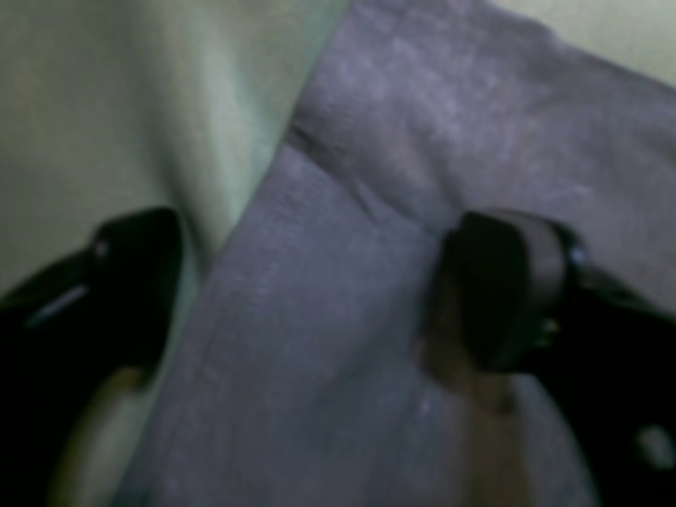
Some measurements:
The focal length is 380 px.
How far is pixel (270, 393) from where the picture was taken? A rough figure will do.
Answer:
About 0.09 m
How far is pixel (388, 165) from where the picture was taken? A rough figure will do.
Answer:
About 0.11 m
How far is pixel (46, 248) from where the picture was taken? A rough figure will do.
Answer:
About 0.11 m
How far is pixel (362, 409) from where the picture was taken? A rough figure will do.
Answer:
About 0.09 m
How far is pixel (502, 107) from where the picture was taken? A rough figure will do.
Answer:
About 0.11 m
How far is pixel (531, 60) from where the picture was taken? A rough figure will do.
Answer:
About 0.12 m
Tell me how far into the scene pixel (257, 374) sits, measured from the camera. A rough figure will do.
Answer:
About 0.09 m
